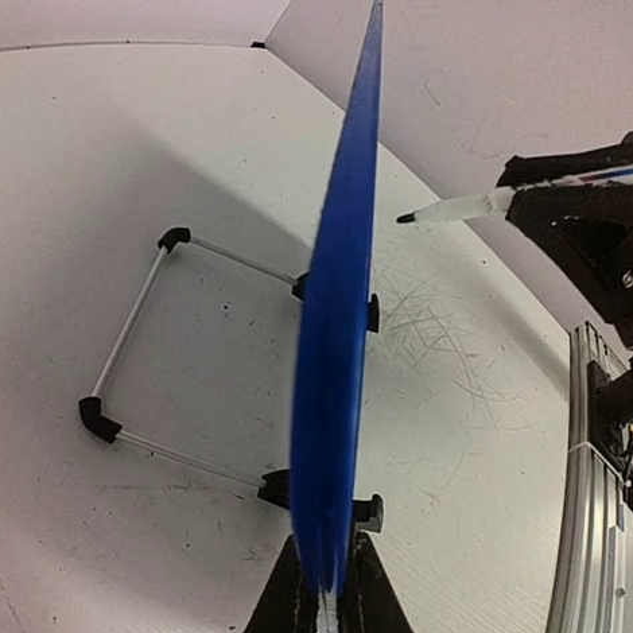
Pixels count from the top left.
versus the marker at pixel column 494, row 202, is the blue strip at pixel column 330, row 364 farther or closer in camera depth?
=> Closer.
which way from the jaws is the marker at pixel column 494, row 202 in the image, right or left?
=> Right.
In the photo, is the marker at pixel column 494, row 202 right or left of the blue strip at pixel column 330, row 364?
=> Right.
Please state whether the marker at pixel column 494, row 202 is down or up from the blue strip at pixel column 330, row 364 in the image frame.
=> Up.
